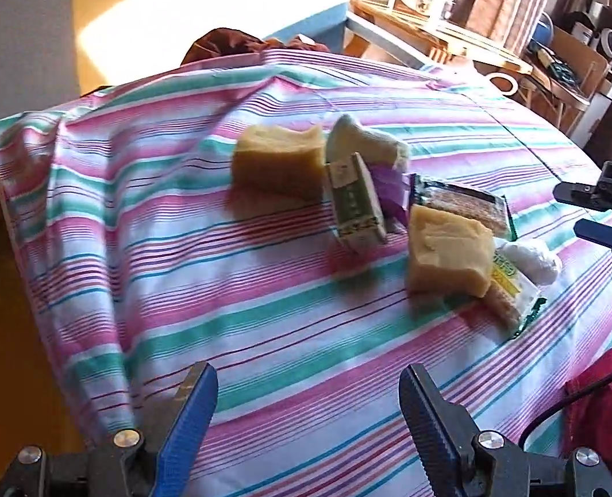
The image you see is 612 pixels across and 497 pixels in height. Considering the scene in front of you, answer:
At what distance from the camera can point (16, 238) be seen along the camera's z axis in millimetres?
227

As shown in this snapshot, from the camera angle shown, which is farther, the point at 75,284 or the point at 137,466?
the point at 75,284

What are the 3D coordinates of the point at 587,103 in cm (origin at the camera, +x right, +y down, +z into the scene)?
(146.3, -79.9, 129.0)

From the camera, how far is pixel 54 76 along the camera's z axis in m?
0.647

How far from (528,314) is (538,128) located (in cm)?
55.3

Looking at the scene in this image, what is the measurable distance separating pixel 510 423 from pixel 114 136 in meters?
0.460

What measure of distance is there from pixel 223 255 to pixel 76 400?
14.2 centimetres

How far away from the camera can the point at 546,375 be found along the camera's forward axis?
22.3 centimetres

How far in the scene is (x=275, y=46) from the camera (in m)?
0.601

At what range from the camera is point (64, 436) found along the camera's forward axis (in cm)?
14.8

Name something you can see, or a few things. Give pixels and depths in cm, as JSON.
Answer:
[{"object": "striped cloth", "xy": [251, 332], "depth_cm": 21.4}, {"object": "small green carton", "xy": [358, 205], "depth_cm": 25.5}]

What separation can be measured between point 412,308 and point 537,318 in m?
0.130

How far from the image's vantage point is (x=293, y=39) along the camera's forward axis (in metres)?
0.645

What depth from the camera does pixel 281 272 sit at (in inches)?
9.84

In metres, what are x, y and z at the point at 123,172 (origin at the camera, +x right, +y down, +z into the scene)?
(-0.170, -0.074, 0.294)

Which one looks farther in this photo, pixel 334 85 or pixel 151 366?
pixel 334 85

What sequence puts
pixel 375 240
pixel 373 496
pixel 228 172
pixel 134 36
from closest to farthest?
pixel 373 496 → pixel 375 240 → pixel 228 172 → pixel 134 36

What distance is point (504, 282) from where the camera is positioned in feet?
0.844
